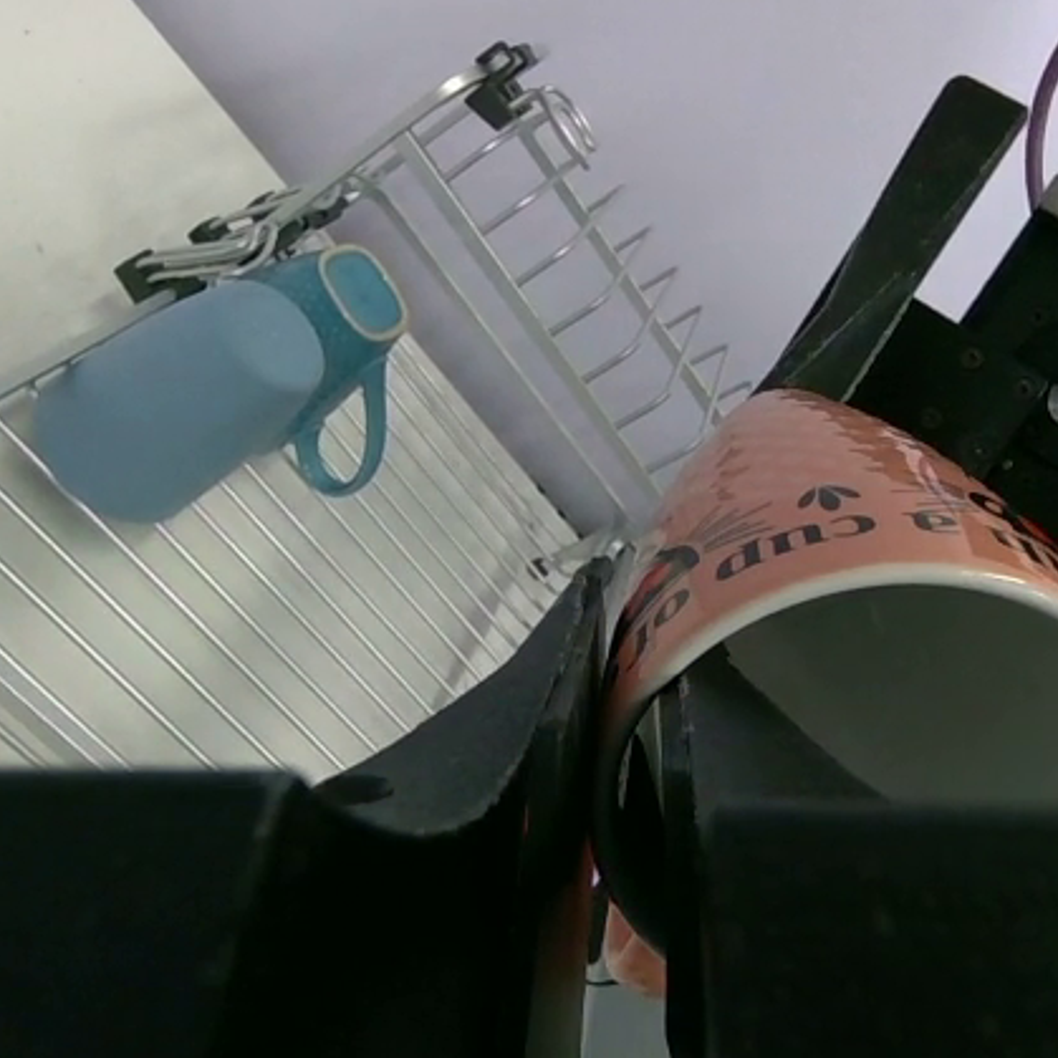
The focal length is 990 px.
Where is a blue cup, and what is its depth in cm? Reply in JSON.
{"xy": [193, 392], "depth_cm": 38.7}
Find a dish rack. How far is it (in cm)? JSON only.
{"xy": [284, 622], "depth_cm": 53.8}
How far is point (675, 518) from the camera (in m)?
0.139
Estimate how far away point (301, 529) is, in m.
0.578
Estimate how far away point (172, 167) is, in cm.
62.0
